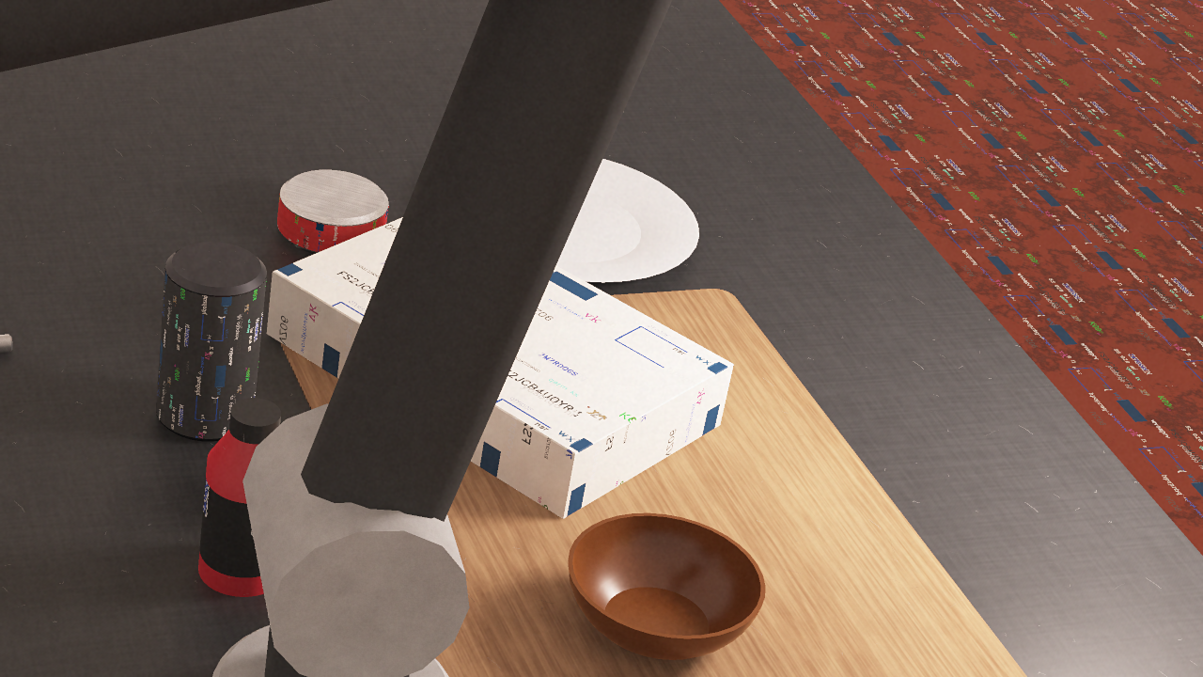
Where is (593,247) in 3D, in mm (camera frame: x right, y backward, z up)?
(-6, -1831, 73)

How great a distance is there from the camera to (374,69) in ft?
6.75

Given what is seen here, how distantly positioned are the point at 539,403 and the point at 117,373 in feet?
0.98

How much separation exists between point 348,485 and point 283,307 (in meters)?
0.47

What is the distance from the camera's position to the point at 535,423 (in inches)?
59.60

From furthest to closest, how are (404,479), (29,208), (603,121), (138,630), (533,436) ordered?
(29,208) → (533,436) → (138,630) → (404,479) → (603,121)

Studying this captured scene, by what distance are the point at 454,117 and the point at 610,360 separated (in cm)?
51.6

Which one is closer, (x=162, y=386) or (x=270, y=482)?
(x=270, y=482)

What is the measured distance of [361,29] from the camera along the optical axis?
2.12 meters

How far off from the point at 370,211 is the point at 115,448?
338mm

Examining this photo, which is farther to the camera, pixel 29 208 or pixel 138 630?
pixel 29 208

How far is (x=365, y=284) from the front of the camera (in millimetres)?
1630

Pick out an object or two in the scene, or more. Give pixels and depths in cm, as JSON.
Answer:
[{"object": "bowl", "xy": [664, 585], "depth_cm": 146.7}]

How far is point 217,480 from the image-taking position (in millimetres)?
1364

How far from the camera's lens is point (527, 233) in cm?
110.7

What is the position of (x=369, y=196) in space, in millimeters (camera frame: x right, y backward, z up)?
(-182, -1784, 112)

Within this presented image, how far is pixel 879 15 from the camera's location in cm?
428.9

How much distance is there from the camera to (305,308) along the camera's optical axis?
1616 millimetres
